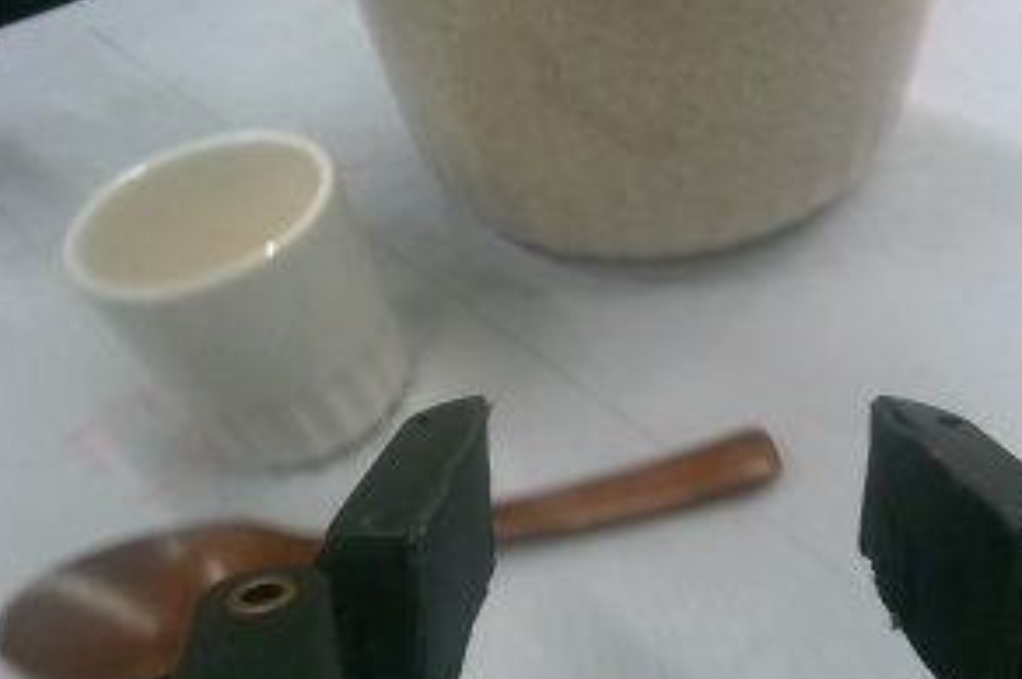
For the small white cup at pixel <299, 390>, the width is 57 mm.
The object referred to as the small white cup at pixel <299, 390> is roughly 87 mm long.
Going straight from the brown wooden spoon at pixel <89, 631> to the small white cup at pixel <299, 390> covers 76 mm.
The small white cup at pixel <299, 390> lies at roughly 188 mm from the camera.
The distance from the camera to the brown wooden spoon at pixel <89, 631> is 182 mm.
